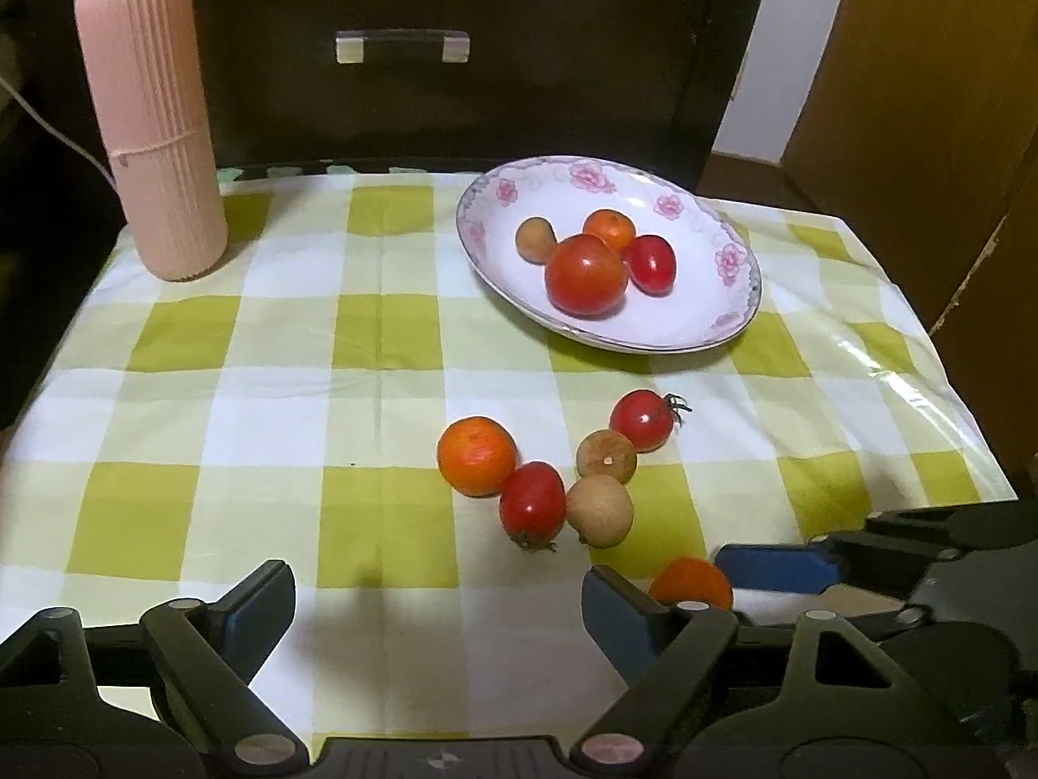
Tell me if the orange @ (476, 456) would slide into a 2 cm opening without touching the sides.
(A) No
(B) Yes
(A) No
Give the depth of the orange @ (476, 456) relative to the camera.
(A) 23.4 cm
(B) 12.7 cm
(A) 23.4 cm
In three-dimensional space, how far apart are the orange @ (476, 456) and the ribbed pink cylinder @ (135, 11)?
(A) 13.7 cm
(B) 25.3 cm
(B) 25.3 cm
